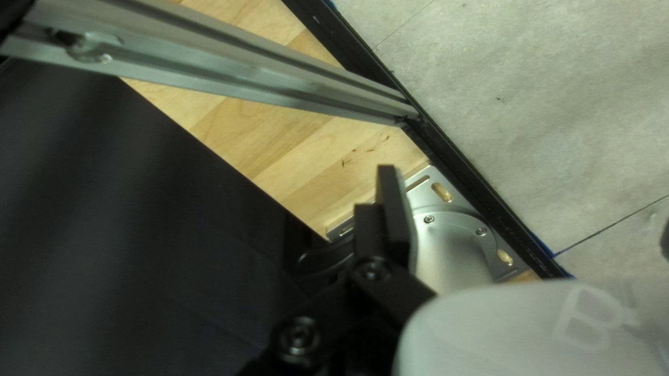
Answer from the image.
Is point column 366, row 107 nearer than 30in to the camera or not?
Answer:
Yep
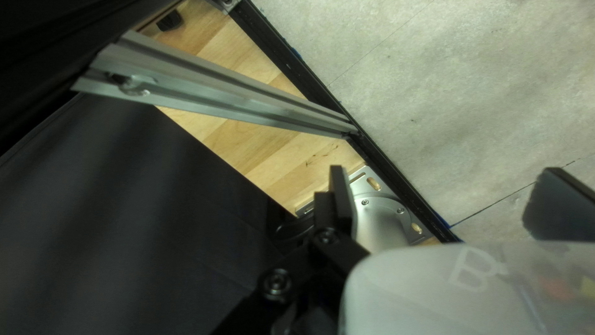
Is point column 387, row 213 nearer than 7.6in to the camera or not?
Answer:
Nope
